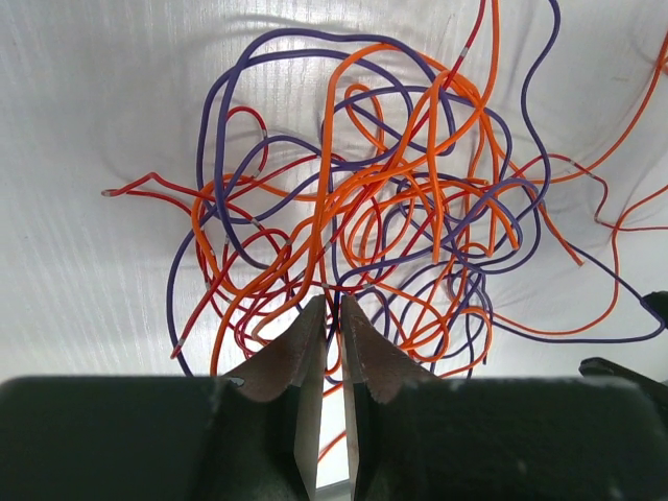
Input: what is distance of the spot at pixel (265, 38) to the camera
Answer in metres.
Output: 0.123 m or so.
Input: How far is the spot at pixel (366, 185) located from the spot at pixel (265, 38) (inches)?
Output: 2.3 in or so.
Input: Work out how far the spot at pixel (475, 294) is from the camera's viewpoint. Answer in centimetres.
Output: Estimated at 22.3 cm.
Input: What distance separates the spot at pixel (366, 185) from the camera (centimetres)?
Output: Roughly 15.3 cm.
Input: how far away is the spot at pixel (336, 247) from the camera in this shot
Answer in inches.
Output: I'd say 6.9 in.
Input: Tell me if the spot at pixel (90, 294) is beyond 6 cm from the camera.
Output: Yes.
